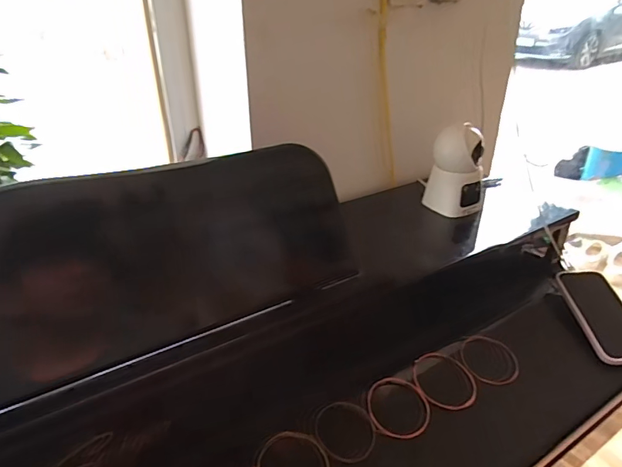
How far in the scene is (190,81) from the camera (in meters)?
0.729

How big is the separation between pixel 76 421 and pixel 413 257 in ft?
1.790

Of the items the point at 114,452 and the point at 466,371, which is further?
the point at 466,371

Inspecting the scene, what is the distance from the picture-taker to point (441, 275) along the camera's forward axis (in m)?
0.692

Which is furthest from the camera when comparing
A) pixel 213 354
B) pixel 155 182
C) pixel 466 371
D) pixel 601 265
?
pixel 601 265

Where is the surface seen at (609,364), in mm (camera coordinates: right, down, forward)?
(383, 167, 566)

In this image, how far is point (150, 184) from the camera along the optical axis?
830 mm

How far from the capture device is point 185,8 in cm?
68.1

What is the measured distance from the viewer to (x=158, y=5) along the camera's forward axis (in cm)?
66.7

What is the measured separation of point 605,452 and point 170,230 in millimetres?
1341

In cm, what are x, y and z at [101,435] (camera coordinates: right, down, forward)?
(-18.0, 17.4, 38.1)

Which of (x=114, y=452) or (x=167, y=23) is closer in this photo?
(x=114, y=452)

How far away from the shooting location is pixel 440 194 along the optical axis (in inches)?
26.16

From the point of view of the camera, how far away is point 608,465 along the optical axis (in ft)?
4.076

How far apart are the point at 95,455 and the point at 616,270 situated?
224.4 centimetres

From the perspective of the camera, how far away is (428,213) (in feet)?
2.277

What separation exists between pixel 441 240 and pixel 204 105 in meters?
0.444

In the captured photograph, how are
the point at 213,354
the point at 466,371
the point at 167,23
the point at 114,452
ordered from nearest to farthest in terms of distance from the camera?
1. the point at 114,452
2. the point at 213,354
3. the point at 466,371
4. the point at 167,23

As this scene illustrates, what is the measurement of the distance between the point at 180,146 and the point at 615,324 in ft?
2.363

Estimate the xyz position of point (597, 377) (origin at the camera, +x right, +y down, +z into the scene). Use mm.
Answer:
(363, 182, 559)

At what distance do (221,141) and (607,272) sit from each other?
6.497ft

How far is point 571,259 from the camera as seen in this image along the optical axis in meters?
2.060

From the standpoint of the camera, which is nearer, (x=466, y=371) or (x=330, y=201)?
(x=466, y=371)
